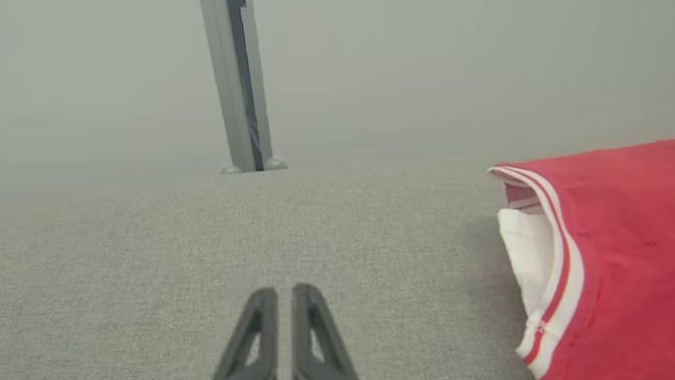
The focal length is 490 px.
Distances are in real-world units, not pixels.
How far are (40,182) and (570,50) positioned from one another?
2.736ft

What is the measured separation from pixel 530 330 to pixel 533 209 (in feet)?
0.339

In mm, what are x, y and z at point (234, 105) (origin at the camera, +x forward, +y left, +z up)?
(755, 160, 129)

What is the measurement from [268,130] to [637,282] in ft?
2.026

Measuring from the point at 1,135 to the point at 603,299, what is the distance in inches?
33.03

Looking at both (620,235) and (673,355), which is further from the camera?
(620,235)

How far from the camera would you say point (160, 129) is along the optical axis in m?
0.753

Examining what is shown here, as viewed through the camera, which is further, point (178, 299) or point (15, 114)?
point (15, 114)

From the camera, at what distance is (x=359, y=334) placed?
0.269m

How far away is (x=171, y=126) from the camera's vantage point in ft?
2.472

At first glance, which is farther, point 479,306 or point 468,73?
point 468,73

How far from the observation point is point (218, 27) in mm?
703

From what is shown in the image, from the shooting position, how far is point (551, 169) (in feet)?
0.998

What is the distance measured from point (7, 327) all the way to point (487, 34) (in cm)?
68.2

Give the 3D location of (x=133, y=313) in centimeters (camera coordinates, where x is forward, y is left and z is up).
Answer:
(28.4, 12.8, -7.7)

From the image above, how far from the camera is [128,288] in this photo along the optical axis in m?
0.306

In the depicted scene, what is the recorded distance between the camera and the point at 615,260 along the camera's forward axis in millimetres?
244

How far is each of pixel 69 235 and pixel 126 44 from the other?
1.358ft

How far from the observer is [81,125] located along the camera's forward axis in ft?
2.417

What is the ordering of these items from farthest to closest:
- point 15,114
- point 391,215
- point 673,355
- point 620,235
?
point 15,114 > point 391,215 > point 620,235 > point 673,355

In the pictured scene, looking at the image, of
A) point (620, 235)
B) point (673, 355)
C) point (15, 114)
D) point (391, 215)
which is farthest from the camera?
point (15, 114)

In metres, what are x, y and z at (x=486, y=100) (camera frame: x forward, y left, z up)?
(0.773, -0.217, 0.129)

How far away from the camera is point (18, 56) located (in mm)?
685
